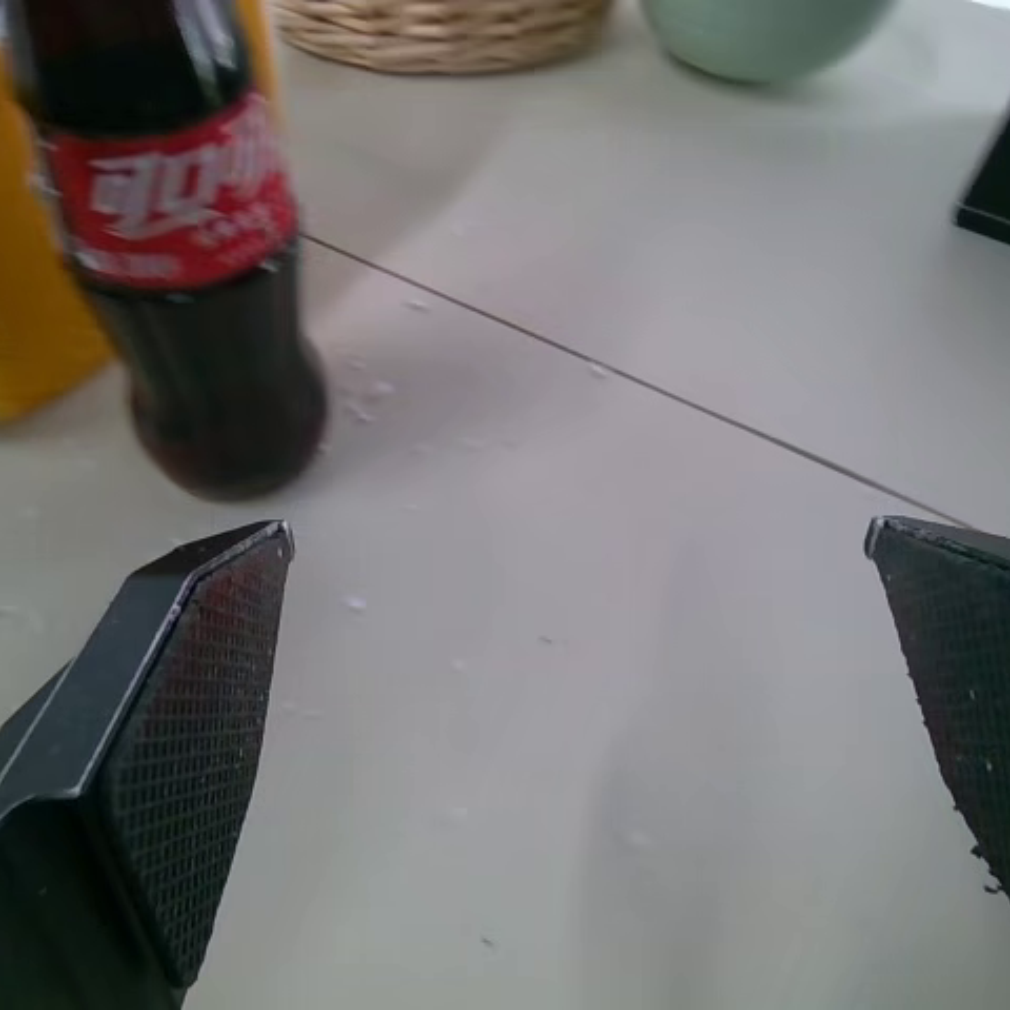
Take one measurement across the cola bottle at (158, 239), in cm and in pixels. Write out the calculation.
Real span ≈ 5.0 cm
Opposite edges: (67, 263), (294, 206)
Span in pixels = sqrt((294 - 67)^2 + (263 - 206)^2) = 234 px
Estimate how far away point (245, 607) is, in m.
0.086
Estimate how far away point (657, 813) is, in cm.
18.9
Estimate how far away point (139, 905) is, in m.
0.062
